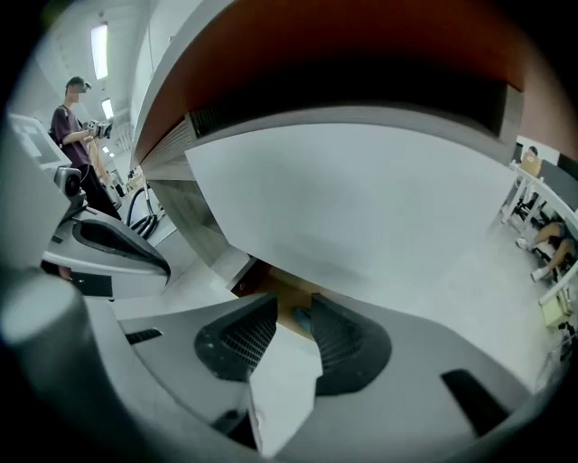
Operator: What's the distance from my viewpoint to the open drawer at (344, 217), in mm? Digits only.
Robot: 62
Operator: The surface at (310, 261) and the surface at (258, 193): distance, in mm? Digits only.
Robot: 61
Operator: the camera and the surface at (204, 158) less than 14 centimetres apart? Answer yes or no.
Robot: yes
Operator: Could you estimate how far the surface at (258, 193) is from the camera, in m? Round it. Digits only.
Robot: 0.08
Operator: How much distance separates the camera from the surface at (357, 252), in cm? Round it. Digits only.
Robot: 7
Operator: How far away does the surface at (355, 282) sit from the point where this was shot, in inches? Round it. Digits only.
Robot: 4
